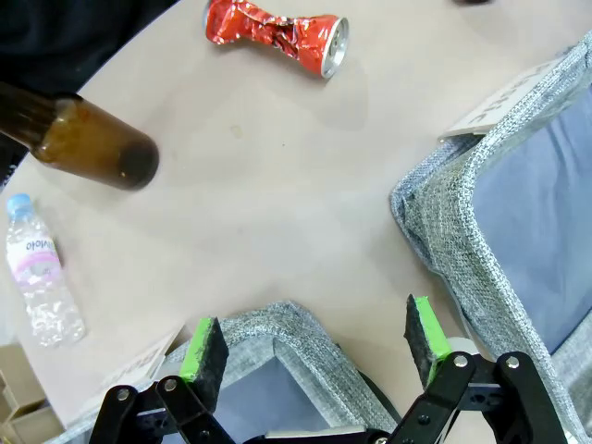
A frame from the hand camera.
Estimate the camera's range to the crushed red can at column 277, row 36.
About 22.8 cm
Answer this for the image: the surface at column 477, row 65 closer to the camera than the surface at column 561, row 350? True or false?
False
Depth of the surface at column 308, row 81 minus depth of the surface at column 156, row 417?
About 17.6 cm
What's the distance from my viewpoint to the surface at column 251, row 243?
About 25.8 cm
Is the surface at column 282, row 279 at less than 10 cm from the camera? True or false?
False
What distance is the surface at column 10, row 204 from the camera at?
About 26.3 cm
